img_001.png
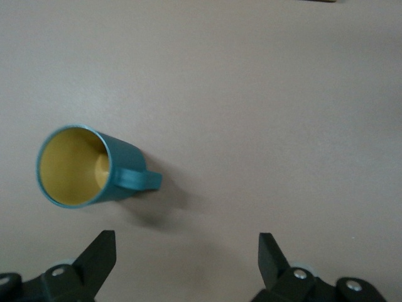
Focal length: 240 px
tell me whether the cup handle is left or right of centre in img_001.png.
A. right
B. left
B
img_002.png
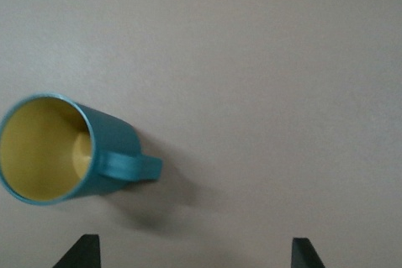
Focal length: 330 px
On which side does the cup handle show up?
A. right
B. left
B
